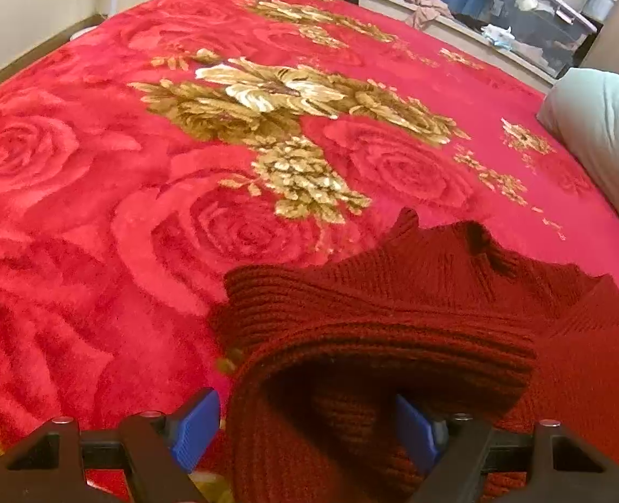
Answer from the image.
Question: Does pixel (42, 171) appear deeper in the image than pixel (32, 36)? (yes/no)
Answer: No

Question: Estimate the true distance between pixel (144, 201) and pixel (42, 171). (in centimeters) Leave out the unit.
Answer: 10.3

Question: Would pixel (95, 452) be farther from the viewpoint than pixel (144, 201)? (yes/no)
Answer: No

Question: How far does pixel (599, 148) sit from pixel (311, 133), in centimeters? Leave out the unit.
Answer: 84.8

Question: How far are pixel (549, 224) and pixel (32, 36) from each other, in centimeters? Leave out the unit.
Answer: 191.1

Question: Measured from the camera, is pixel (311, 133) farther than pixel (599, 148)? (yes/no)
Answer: No

